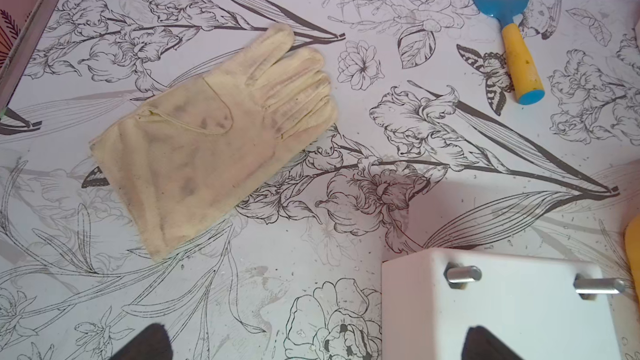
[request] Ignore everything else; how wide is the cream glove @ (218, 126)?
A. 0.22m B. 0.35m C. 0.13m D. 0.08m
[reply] C
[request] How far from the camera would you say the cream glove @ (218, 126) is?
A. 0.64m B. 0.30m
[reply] B
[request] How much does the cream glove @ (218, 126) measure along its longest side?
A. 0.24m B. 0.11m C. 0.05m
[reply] A
